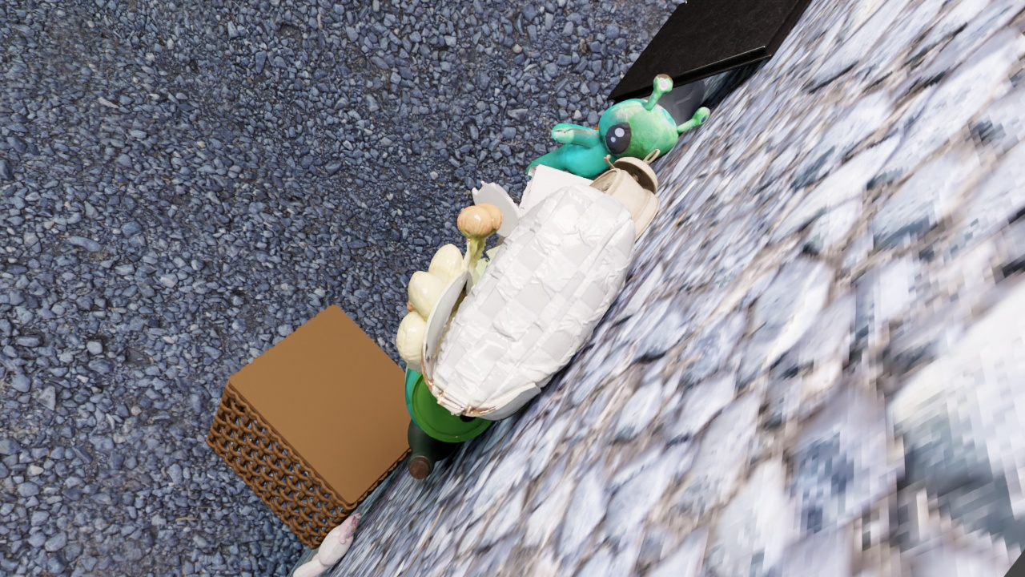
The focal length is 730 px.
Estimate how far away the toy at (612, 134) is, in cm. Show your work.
Edges: (528, 170), (709, 111)
Actual size ≈ 19.7 cm
Apparent size = √((709 - 528)² + (170 - 111)²) = 190 px
Depth = focal length × actual size / apparent size = 730 × 19.7 / 190 = 75.7 cm
